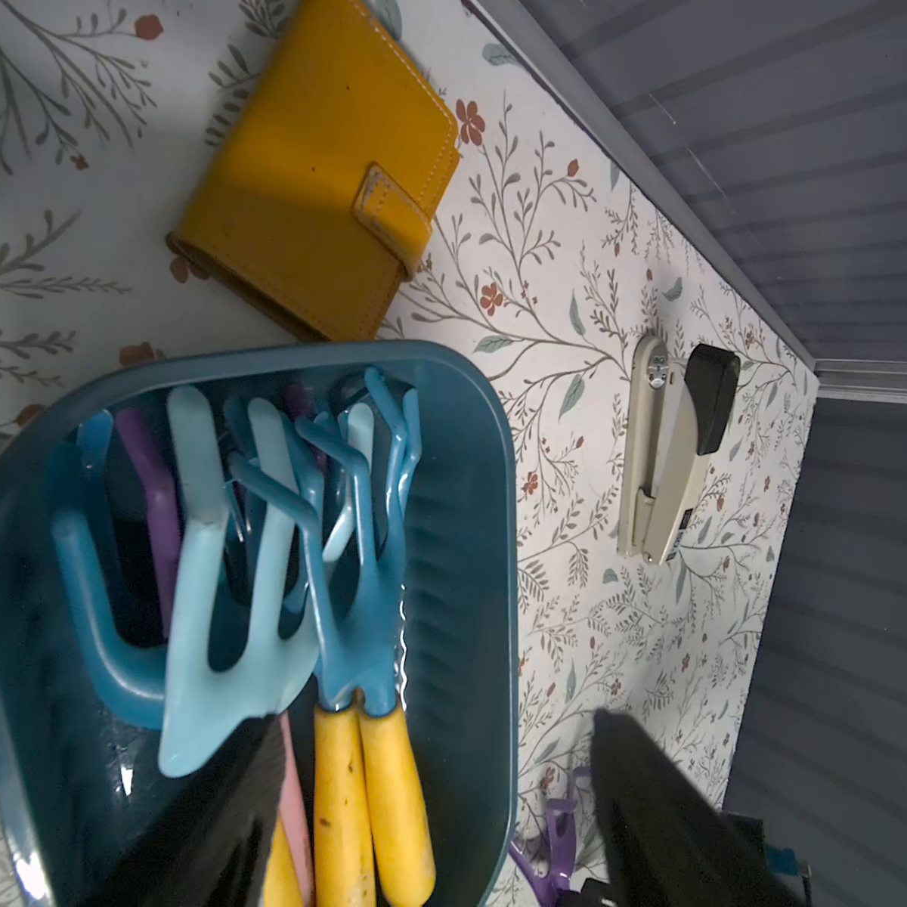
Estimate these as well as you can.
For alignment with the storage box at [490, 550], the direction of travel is right.
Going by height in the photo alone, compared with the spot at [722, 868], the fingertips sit higher.
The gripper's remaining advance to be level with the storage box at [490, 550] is 109mm.
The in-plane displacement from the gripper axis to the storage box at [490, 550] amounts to 25mm right and 41mm down.
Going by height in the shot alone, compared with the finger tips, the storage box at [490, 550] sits higher.
